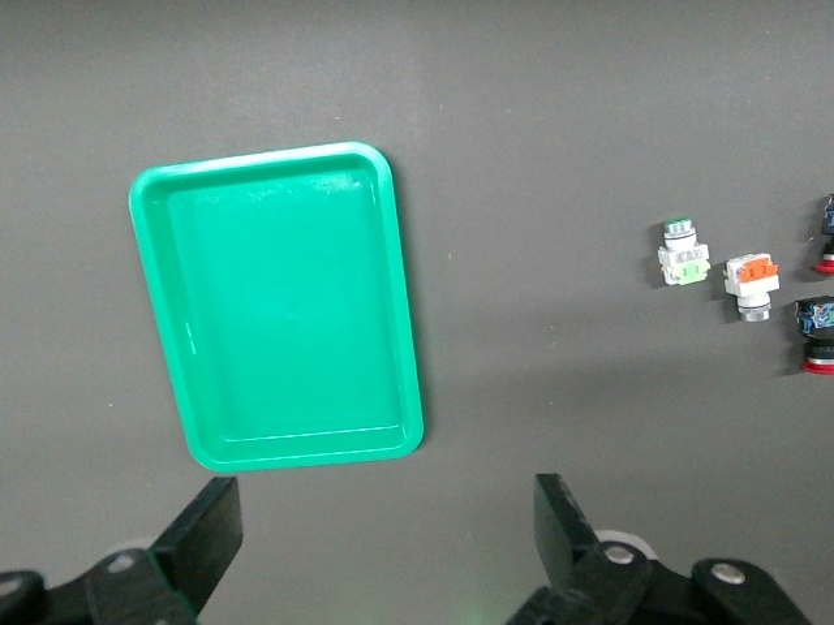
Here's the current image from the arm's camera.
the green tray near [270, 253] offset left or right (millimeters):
150 left
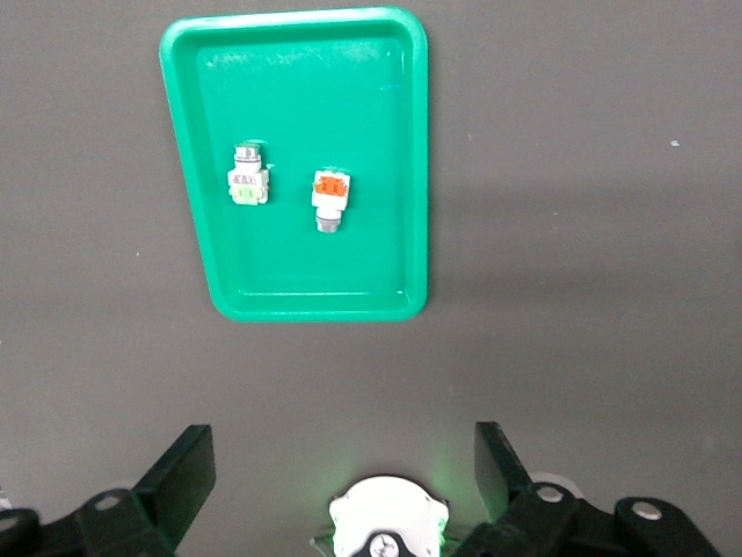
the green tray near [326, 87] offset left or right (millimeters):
41 left
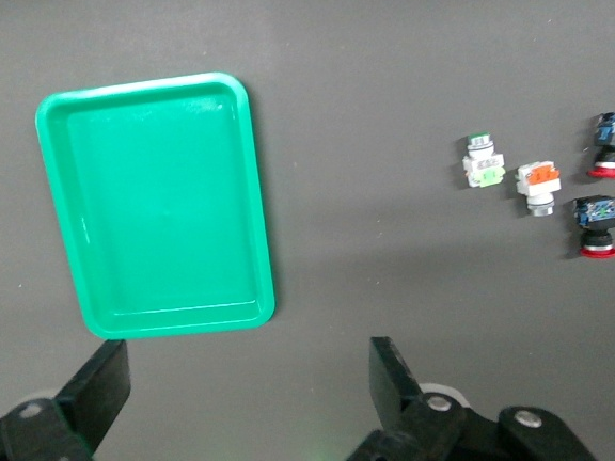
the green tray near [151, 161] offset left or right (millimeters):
155 left
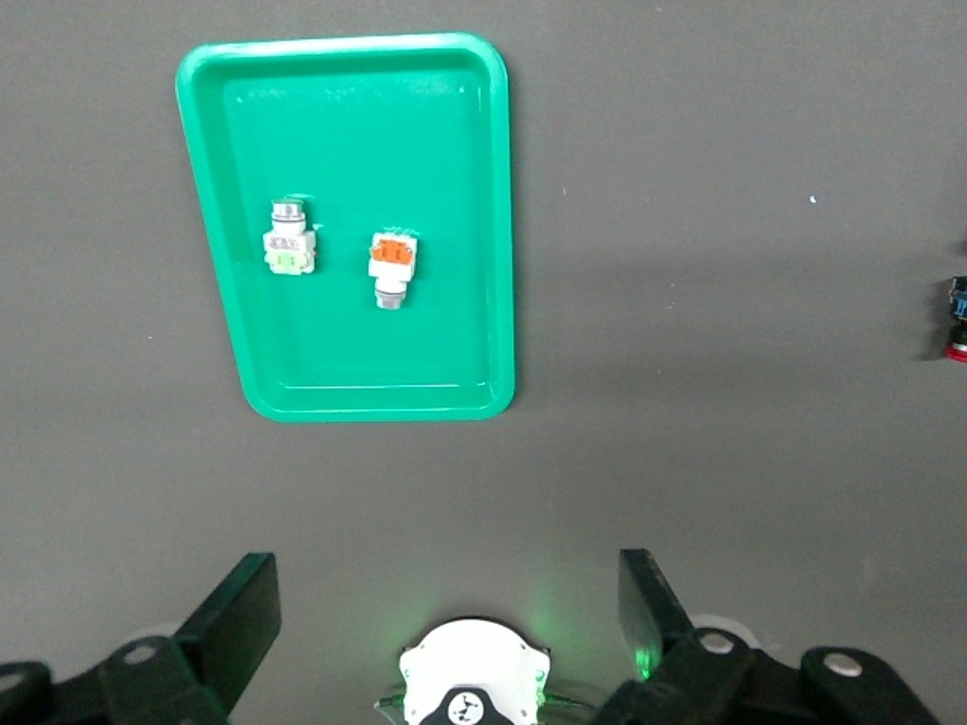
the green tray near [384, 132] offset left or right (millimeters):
79 left
